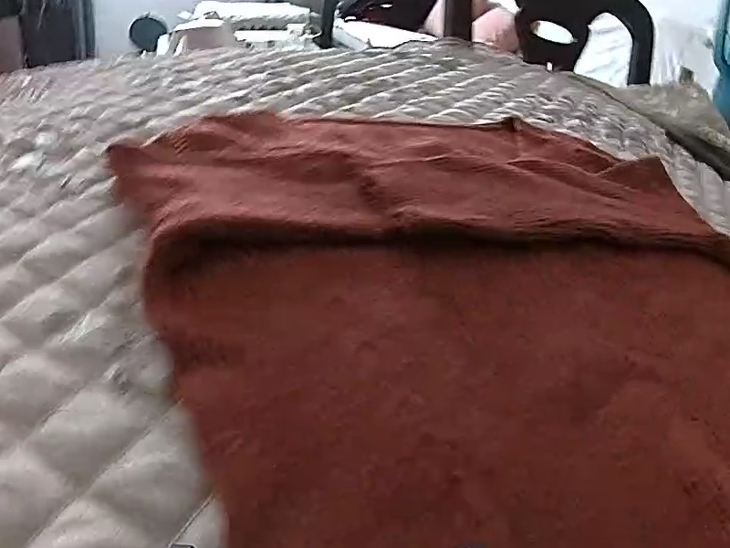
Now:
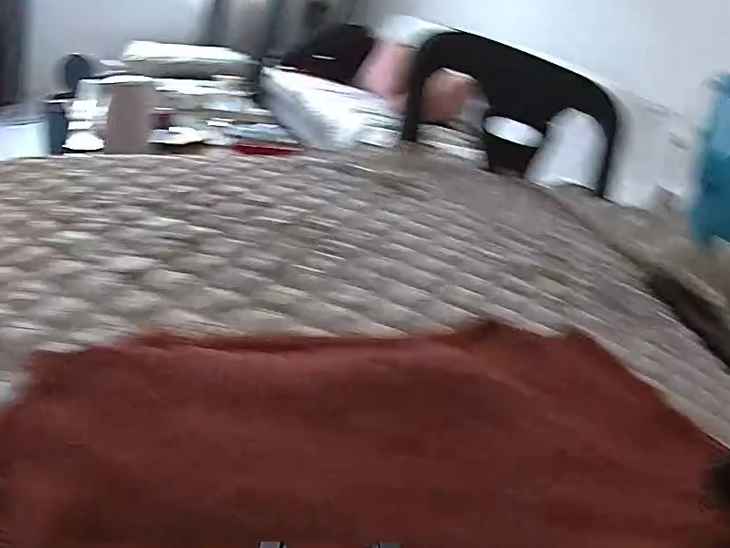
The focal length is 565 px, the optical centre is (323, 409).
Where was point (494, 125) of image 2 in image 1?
[532, 26]
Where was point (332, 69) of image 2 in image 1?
[393, 17]
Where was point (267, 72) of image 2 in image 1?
[334, 24]
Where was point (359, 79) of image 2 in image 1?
[423, 28]
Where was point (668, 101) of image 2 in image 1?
hidden
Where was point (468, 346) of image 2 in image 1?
[495, 132]
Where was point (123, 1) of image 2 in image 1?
out of view
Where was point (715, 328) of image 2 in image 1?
out of view
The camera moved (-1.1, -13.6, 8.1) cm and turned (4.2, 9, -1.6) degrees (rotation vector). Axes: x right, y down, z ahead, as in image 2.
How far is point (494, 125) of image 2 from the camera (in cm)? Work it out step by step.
Match in image 1: (532, 26)
Lens distortion: too large to triangulate
Depth ≈ 66.8 cm
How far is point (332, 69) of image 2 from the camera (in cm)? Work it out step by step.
Match in image 1: (393, 17)
Lens distortion: too large to triangulate
Depth ≈ 312.1 cm
